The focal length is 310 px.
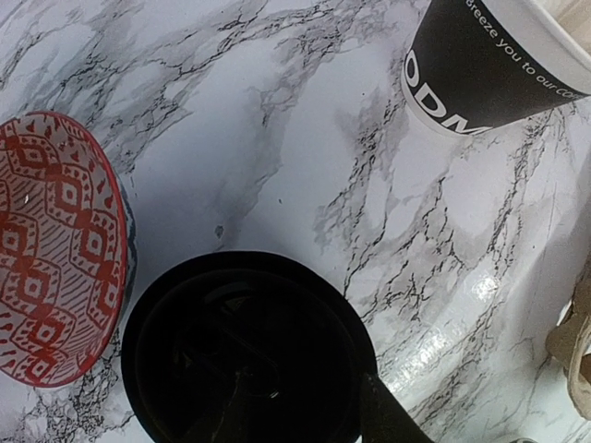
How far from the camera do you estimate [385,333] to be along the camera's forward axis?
0.509 feet

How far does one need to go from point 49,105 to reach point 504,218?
0.298 meters

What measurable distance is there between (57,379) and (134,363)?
0.041 meters

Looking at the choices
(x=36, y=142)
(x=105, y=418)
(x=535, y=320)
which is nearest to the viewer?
(x=36, y=142)

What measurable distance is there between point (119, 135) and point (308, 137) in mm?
106

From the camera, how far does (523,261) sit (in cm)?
16.3

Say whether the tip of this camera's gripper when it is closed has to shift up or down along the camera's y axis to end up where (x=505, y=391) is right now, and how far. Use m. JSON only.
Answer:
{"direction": "down", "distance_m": 0.057}

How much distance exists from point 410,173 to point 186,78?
5.31 inches

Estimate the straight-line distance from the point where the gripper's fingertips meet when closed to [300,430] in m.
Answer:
0.023

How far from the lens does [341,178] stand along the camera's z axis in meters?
0.157

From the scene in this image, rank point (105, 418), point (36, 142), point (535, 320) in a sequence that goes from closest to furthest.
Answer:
point (36, 142)
point (105, 418)
point (535, 320)

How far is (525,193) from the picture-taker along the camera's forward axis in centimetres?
16.5

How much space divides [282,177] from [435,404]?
0.160 metres

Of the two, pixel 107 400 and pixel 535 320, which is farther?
pixel 535 320

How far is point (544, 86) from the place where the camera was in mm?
77

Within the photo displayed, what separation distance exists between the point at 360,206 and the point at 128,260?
111 mm

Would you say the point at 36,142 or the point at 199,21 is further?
the point at 199,21

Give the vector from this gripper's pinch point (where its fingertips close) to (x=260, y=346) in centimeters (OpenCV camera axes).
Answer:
(-1.6, -0.9, 1.6)

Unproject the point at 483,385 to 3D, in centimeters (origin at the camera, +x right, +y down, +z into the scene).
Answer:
(11.6, 10.0, 15.8)

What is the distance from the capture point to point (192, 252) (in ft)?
0.492

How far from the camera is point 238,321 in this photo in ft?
0.359

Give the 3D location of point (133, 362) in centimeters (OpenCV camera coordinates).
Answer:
(-5.9, 4.7, 9.2)

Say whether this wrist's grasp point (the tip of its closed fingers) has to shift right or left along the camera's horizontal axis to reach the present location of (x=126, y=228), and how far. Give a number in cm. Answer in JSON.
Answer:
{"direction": "left", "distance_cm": 6.3}

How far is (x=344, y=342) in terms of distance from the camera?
0.318 ft

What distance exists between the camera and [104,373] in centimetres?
14.3

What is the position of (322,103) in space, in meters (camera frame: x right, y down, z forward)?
(0.011, -0.066, 0.158)

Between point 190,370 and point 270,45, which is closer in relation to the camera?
point 190,370
